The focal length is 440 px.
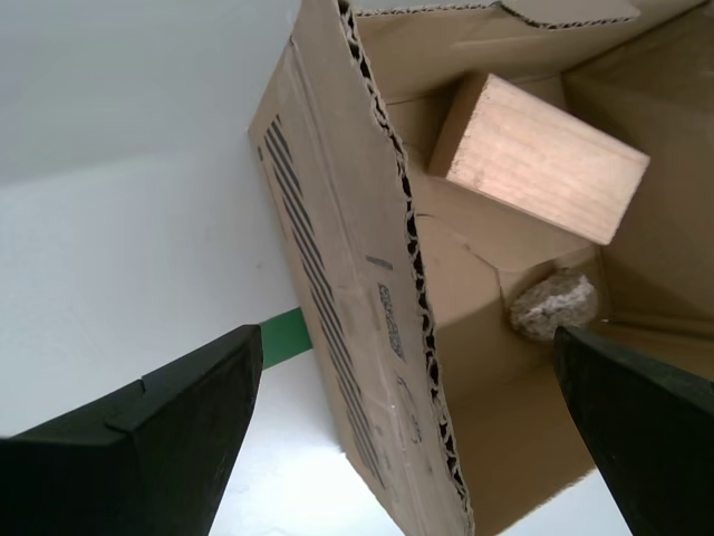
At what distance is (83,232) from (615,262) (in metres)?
0.341

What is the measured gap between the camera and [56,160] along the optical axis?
0.204 m

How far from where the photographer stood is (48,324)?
20.5 cm

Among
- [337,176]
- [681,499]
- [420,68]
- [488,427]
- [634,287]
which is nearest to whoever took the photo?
[681,499]

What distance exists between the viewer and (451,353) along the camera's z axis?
0.929ft

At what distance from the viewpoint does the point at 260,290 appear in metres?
0.242

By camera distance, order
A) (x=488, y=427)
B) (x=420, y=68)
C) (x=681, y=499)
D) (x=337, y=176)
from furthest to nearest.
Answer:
(x=488, y=427) → (x=420, y=68) → (x=337, y=176) → (x=681, y=499)

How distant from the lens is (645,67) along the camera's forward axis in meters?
0.260

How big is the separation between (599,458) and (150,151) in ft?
0.739

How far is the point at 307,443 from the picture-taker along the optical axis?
25.5 centimetres

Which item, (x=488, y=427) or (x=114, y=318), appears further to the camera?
(x=488, y=427)

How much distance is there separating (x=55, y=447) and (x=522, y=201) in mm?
252

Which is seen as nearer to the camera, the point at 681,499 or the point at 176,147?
the point at 681,499

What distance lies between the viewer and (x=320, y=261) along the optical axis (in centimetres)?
18.2

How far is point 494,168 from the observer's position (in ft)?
0.809

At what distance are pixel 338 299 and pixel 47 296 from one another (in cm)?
14.2

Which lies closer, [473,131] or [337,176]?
[337,176]

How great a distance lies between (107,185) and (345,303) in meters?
0.137

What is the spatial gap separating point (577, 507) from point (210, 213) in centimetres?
34.5

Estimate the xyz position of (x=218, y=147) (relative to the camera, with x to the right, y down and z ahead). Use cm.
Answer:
(-7.7, -6.6, 23.0)

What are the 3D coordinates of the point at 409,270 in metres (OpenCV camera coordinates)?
(0.007, 0.000, 0.073)

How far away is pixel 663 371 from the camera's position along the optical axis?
7.8 centimetres

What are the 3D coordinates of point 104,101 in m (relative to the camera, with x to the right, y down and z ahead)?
(-0.126, -0.083, 0.210)
